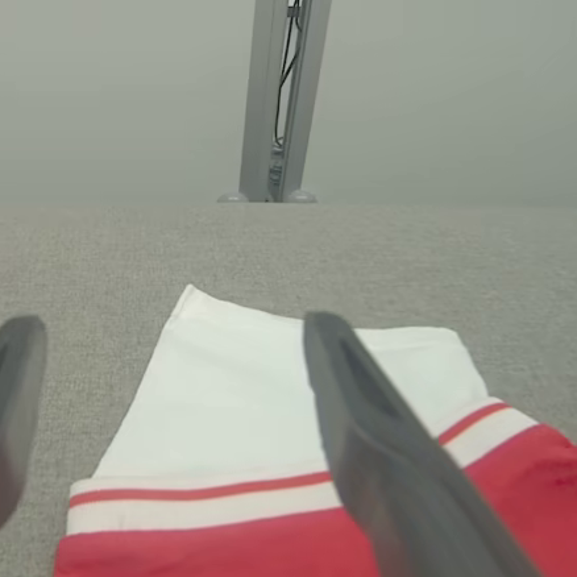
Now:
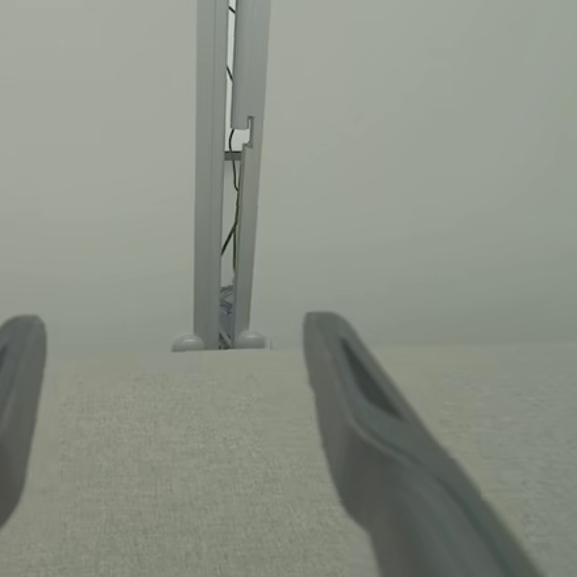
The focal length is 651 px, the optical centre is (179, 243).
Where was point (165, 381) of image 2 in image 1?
[222, 231]
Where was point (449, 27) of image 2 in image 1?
out of view
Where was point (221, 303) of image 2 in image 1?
[273, 156]
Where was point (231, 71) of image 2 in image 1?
out of view
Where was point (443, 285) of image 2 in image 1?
[521, 150]
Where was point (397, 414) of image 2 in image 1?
on the gripper
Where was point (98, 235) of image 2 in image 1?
[137, 73]
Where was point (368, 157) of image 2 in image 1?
out of view
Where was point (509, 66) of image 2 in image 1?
out of view
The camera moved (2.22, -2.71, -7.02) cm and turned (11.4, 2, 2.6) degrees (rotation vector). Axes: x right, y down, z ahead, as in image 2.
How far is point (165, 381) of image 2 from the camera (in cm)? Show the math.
In image 1: (222, 231)
Lens distortion: small
Corrected for the turn = (222, 231) rotated by (-11.4, -2, -2.6) degrees = (202, 360)
Shift in x = 202 - 165 = 37 px
Pixels from centre = 202 - 179 = 23 px
Depth = (focal length * move right - pixels from centre * move ahead) / shift = (651 * 2.22 - 23 * (-7.02)) / 37 = (1445.22 - (-161.46)) / 37 = 1606.68 / 37 = 43.4 cm
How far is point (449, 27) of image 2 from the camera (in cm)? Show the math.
In image 1: out of view, so can't triangulate
Estimated depth ≈ 67.2 cm
